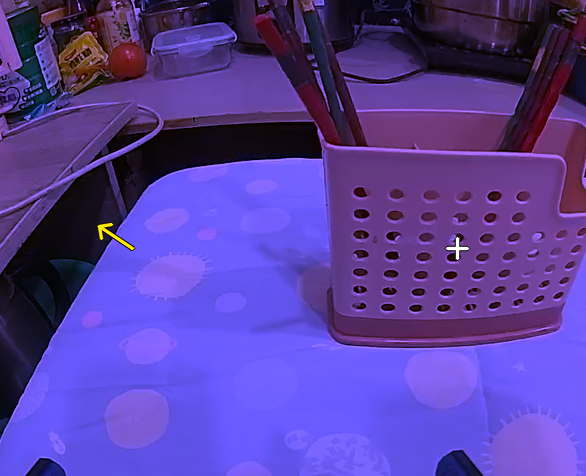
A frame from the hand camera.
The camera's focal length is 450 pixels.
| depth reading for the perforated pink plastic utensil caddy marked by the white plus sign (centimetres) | 26 |
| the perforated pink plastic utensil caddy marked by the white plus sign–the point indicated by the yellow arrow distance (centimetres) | 58 |
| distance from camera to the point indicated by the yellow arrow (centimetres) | 68 |
